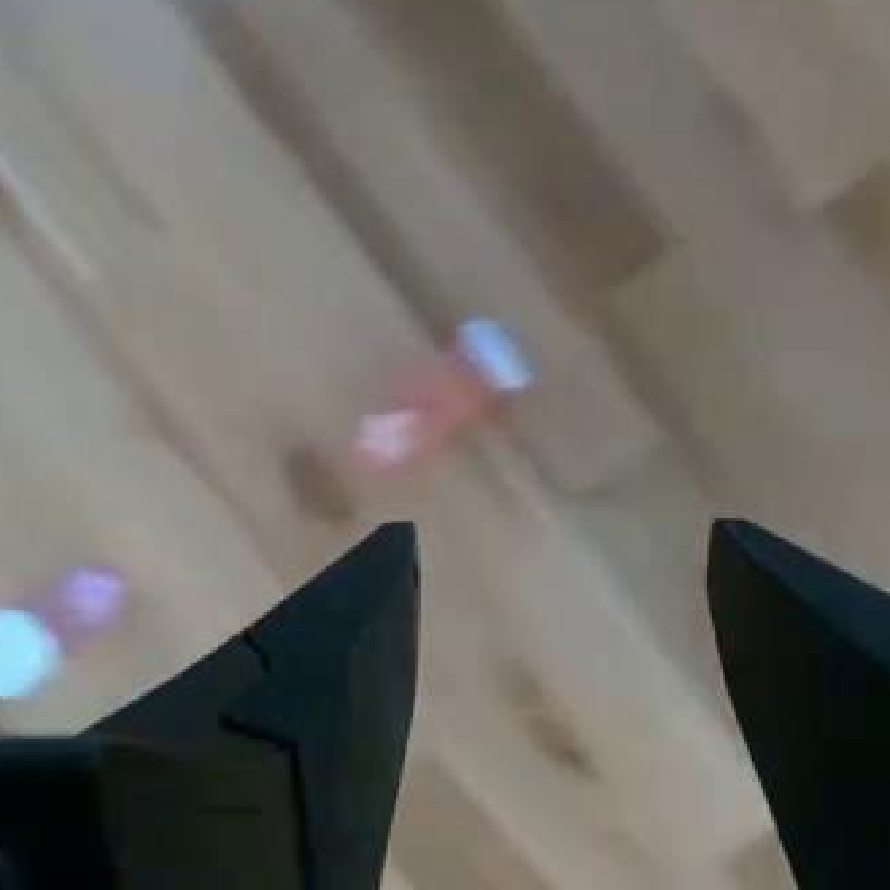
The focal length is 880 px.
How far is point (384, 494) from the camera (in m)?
0.31
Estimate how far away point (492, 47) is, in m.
0.29
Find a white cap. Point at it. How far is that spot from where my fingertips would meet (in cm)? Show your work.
Where the fingertips would meet: pixel (579, 557), depth ≈ 10.9 cm
White cap: pixel (6, 651), depth ≈ 32.7 cm
Ahead = object depth − fingertip depth = 32.7 − 10.9 = 21.8 cm
Right of the fingertips ≈ -19.5 cm
Down from the fingertips ≈ 7.3 cm
Total distance = √(ahead² + right² + down²) = √(21.8² + (-19.5)² + 7.3²) = 30.1 cm
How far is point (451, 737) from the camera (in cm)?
32.3
